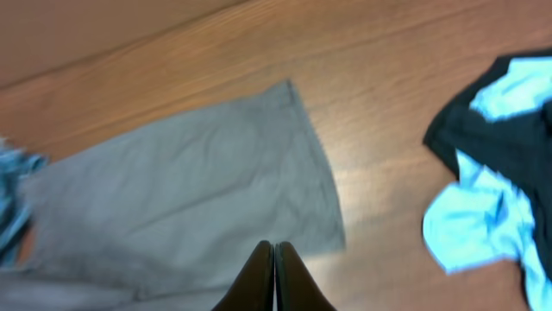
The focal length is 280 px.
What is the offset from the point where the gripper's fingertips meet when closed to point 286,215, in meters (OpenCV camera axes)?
(0.020, 0.057, 0.327)

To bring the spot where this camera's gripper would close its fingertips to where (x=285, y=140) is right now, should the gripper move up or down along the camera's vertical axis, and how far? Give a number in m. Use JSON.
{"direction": "up", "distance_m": 0.057}

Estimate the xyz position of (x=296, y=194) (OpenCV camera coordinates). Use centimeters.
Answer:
(3.5, 6.1, 42.7)

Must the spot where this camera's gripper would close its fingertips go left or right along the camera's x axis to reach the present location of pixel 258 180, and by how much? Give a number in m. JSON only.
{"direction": "left", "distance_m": 0.024}

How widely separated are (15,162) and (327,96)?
562 mm

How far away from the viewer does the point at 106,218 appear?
47.5 centimetres

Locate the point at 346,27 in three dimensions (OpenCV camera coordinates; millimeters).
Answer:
(127, -222, 487)

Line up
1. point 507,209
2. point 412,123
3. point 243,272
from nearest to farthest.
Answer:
point 243,272 → point 507,209 → point 412,123

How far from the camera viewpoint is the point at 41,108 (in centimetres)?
56.8

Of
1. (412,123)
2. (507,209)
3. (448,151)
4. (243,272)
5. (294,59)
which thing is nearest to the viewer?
(243,272)

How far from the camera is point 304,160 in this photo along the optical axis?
43.9cm

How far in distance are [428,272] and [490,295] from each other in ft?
0.241

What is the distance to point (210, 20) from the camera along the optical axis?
546 millimetres

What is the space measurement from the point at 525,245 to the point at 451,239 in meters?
0.076

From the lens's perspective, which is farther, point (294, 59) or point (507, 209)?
point (294, 59)

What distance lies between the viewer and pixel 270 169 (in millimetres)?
445

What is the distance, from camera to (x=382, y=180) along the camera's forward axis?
1.341ft

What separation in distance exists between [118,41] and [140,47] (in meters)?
0.041

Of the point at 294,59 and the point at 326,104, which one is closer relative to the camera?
the point at 326,104

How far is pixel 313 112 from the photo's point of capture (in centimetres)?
45.7

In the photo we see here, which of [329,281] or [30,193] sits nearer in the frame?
[329,281]

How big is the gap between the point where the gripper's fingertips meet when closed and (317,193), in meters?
0.334

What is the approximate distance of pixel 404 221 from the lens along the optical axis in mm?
389

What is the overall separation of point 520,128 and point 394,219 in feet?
0.676

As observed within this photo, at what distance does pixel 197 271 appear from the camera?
42.4 centimetres

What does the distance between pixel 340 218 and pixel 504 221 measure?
0.652ft

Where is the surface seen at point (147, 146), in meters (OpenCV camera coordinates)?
(-0.226, -0.014, 0.498)
